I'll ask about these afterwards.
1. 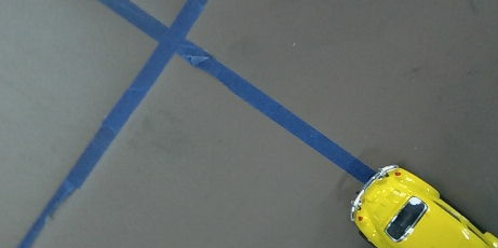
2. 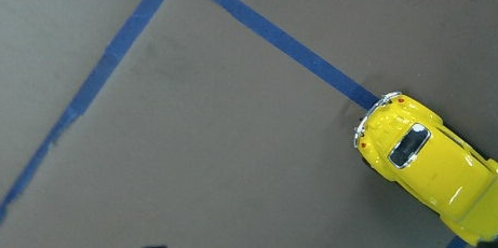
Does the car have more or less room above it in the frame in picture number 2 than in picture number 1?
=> less
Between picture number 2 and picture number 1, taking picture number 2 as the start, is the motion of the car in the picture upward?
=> no
